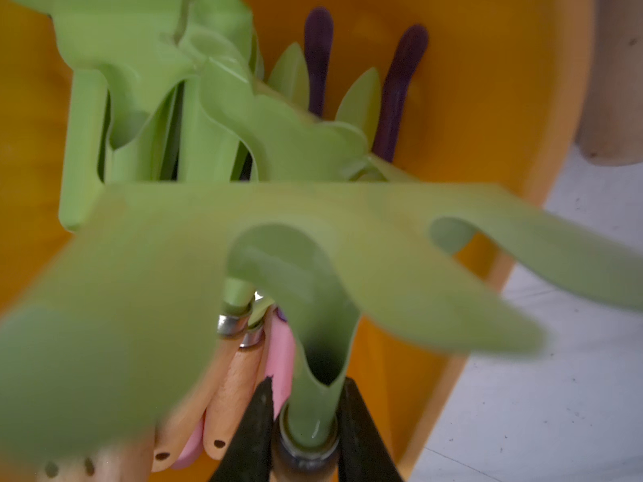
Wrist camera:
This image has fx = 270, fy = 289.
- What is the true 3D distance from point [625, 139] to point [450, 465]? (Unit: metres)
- 0.191 metres
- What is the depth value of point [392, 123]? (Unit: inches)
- 3.9 inches
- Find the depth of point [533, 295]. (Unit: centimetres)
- 14.2 centimetres
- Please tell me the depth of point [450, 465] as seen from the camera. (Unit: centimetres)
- 18.2 centimetres
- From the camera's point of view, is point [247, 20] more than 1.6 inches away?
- yep
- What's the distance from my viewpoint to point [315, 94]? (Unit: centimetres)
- 9.6 centimetres
